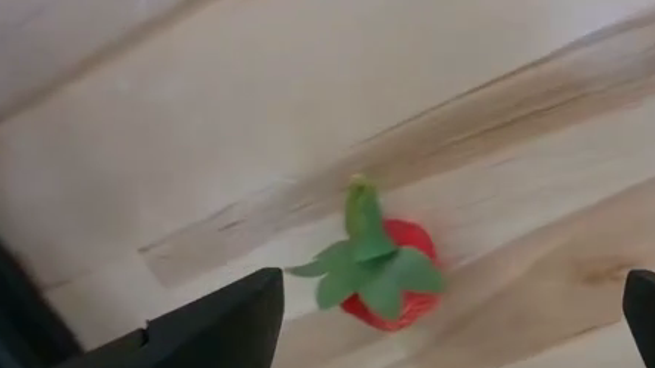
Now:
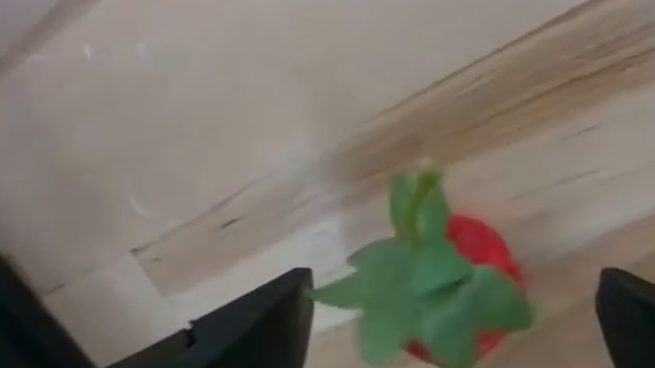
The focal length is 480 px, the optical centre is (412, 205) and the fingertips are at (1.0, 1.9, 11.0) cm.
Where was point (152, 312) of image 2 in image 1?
[152, 301]
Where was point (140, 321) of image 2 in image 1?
[139, 310]
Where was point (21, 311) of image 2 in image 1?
[28, 303]
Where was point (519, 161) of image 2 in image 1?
[453, 184]
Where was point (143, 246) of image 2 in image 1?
[149, 245]
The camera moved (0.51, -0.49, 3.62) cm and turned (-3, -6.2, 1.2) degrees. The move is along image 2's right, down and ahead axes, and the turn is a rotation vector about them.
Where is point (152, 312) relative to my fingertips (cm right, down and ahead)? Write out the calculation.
Same point in image 1: (152, 301)
Lens distortion: small
Corrected for the turn = (152, 301) rotated by (3, 6.2, -1.2) degrees = (219, 276)
Parallax in x = 219 - 152 = 67 px
Pixels from centre = 219 - 412 = -193 px
Depth = (focal length * move right - pixels from centre * move ahead) / parallax = (480 * 0.51 - (-193) * 3.62) / 67 = (244.8 - (-698.66)) / 67 = 943.46 / 67 = 14.1 cm
Right of the camera = (x - centre x) * depth / focal length = (152 - 412) * 14.1 / 480 = -7.6 cm
Down from the camera = (y - centre y) * depth / focal length = (312 - 205) * 14.1 / 480 = 3.1 cm
From the fingertips = (right, down, depth) - fingertips = (-7.6, 3.1, 14.1) - (1.0, 1.9, 11.0) = (-8.6, 1.2, 3.1) cm
Is that point where the fingertips would close? no
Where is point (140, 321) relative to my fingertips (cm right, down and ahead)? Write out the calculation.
Same point in image 1: (139, 310)
Lens distortion: small
Corrected for the turn = (139, 310) rotated by (3, 6.2, -1.2) degrees = (208, 284)
Parallax in x = 208 - 140 = 68 px
Pixels from centre = 208 - 412 = -204 px
Depth = (focal length * move right - pixels from centre * move ahead) / parallax = (480 * 0.51 - (-204) * 3.62) / 68 = (244.8 - (-738.48)) / 68 = 983.28 / 68 = 14.5 cm
Right of the camera = (x - centre x) * depth / focal length = (140 - 412) * 14.5 / 480 = -8.2 cm
Down from the camera = (y - centre y) * depth / focal length = (321 - 205) * 14.5 / 480 = 3.5 cm
From the fingertips = (right, down, depth) - fingertips = (-8.2, 3.5, 14.5) - (1.0, 1.9, 11.0) = (-9.2, 1.6, 3.5) cm
Is that point where the fingertips would close? no
